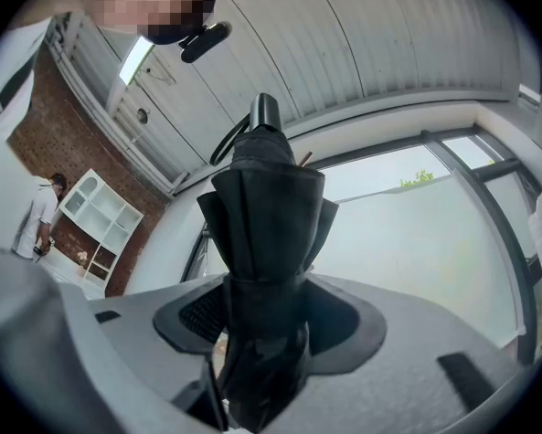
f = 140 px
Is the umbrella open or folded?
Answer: Folded
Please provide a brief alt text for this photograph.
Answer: Black object before gripper, indoors
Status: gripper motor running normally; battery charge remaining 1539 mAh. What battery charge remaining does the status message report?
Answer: 1539 mAh
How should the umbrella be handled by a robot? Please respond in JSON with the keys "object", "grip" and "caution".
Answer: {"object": "umbrella", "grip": "Hold firmly around the middle of the bundle", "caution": "Avoid crushing the ribs or pulling on the loose fabric"}
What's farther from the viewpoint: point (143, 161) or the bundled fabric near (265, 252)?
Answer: point (143, 161)
